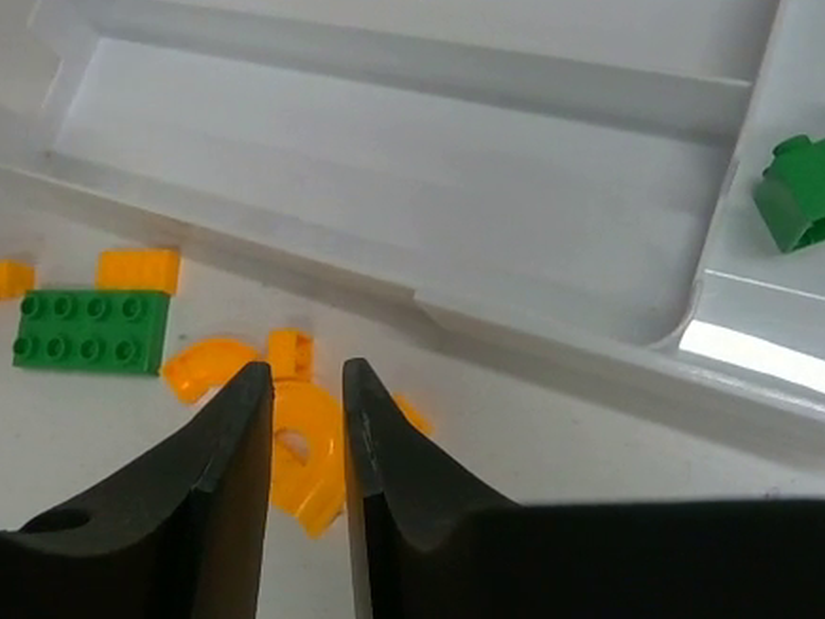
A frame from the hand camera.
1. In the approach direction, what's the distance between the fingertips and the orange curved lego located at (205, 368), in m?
0.066
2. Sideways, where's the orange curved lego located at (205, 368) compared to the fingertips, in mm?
40 to the left
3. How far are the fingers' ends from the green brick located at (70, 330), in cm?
16.8
